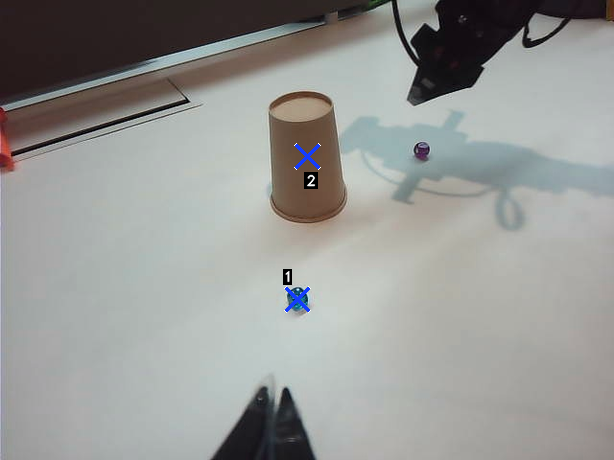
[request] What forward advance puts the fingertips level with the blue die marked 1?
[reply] 18.3cm
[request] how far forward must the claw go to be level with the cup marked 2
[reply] 27.0cm
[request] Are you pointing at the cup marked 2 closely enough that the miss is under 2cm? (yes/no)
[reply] No
